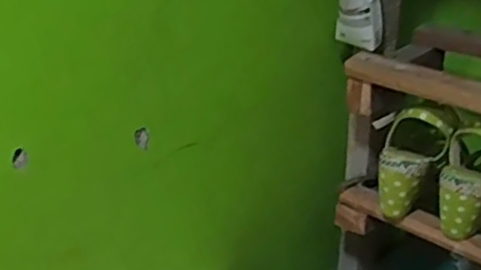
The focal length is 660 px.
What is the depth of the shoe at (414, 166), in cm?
86.3
